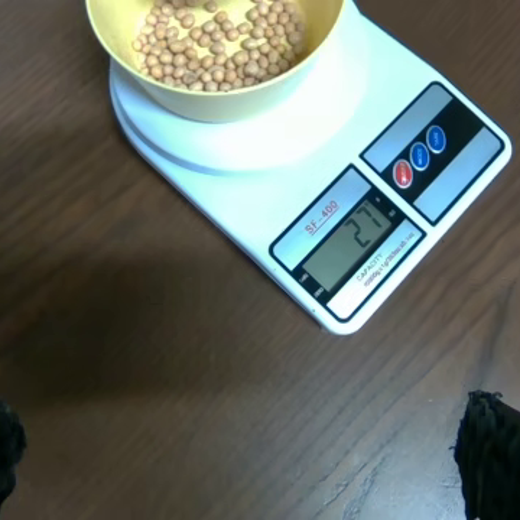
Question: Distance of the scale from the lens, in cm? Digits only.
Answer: 25

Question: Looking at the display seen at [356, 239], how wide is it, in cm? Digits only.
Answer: 2

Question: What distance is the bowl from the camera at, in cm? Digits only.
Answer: 20

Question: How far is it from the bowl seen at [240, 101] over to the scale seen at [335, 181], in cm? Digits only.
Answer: 7

